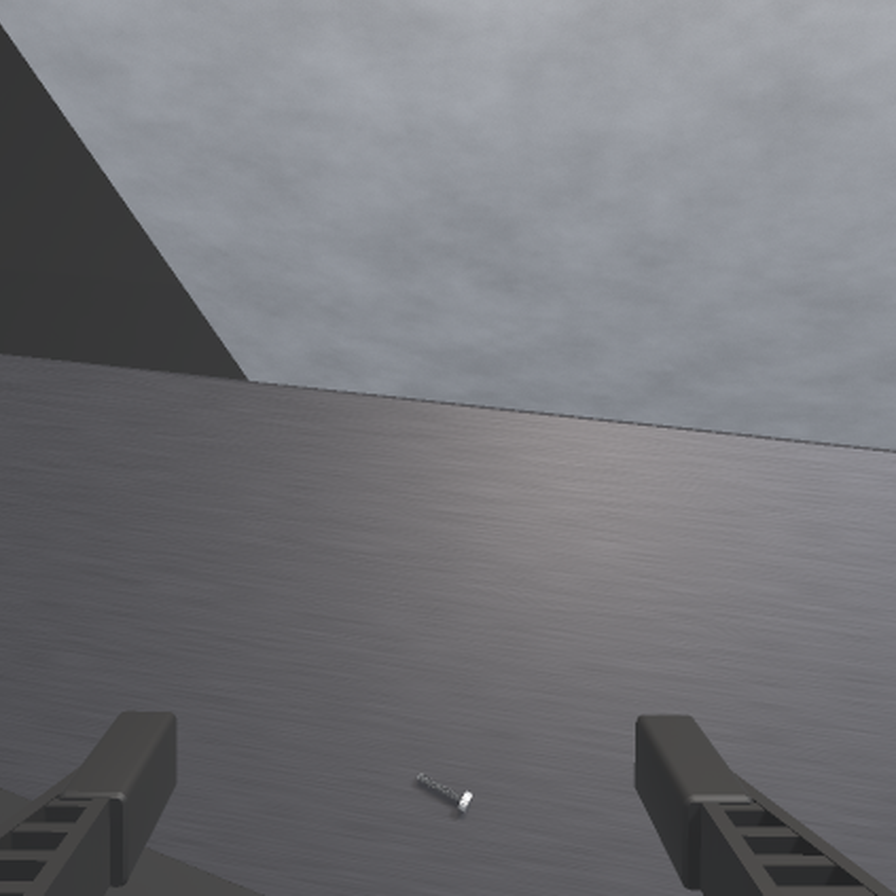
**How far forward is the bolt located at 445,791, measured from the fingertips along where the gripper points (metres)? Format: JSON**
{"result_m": 0.235}

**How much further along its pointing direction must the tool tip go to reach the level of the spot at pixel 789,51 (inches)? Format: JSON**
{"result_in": 11.3}

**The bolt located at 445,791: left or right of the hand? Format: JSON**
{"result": "right"}

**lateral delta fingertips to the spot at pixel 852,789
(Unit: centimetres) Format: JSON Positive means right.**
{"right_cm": 16.7}

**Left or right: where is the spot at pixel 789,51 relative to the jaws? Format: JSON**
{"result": "right"}

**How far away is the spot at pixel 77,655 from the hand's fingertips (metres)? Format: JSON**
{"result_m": 0.322}

